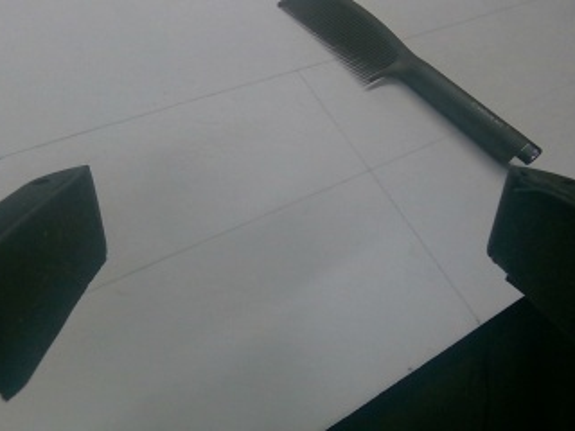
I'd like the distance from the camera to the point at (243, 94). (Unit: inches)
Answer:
Roughly 10.3 in.
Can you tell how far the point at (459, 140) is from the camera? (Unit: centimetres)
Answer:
Roughly 27.5 cm.
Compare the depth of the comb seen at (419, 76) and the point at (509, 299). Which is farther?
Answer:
The comb seen at (419, 76).
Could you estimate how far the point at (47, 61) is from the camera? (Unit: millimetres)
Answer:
Roughly 244 mm.
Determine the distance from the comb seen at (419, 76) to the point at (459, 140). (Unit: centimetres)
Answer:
Roughly 5.4 cm.
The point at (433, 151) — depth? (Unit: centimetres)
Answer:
Roughly 26.7 cm.
